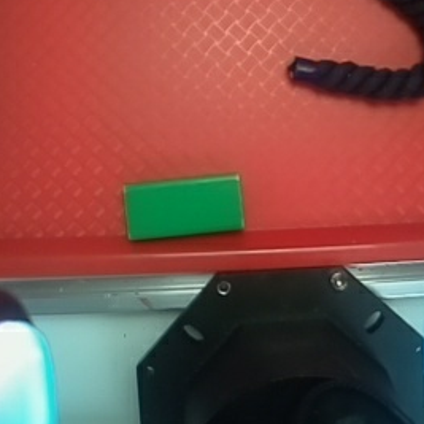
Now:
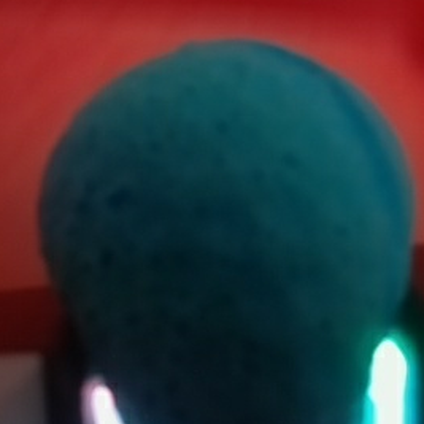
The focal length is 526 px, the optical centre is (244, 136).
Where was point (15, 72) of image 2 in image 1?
out of view
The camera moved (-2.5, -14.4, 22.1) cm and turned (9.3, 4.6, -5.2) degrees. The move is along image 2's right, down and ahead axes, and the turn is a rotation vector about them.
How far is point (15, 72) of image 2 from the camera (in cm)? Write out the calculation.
Same point in image 1: out of view, so can't triangulate
Estimated depth: about 10.1 cm
